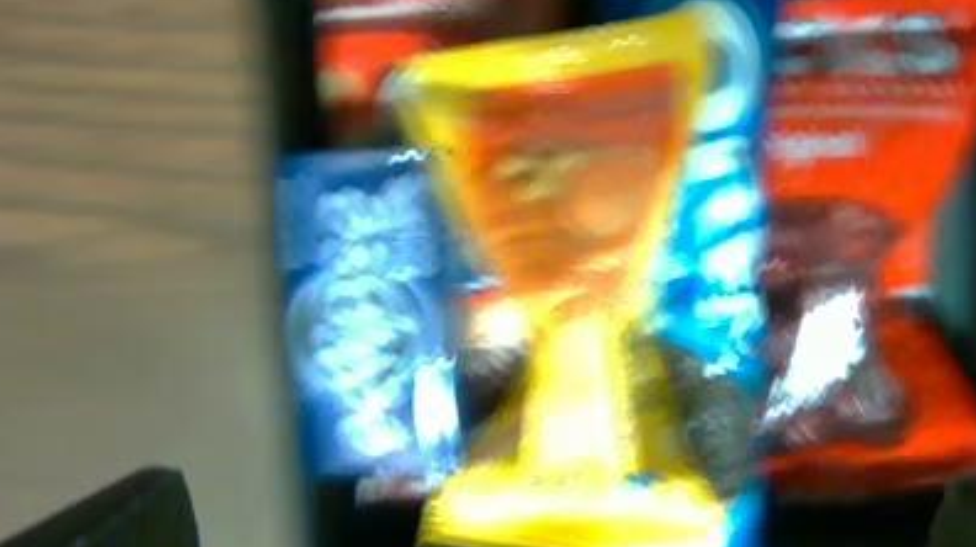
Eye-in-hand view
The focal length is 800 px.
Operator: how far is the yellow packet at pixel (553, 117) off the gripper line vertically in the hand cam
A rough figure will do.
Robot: 21 mm up
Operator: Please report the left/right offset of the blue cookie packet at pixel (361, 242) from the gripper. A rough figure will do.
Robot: 42 mm left
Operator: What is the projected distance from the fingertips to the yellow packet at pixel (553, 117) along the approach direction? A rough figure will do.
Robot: 88 mm
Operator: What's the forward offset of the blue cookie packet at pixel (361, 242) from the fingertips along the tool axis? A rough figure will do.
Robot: 87 mm
